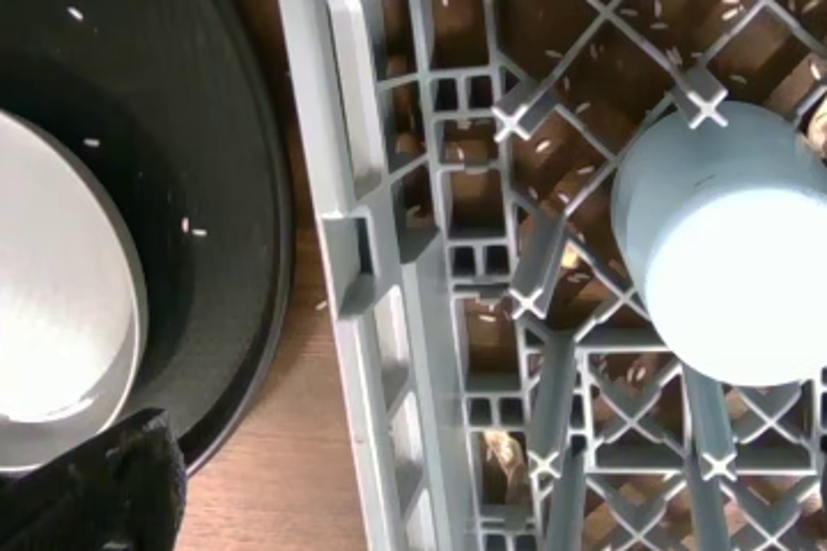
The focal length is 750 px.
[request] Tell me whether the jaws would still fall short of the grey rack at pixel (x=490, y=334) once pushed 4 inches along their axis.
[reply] yes
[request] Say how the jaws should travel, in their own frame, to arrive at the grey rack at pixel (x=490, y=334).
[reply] 0.1 inches left; 4.8 inches down; 7.6 inches forward
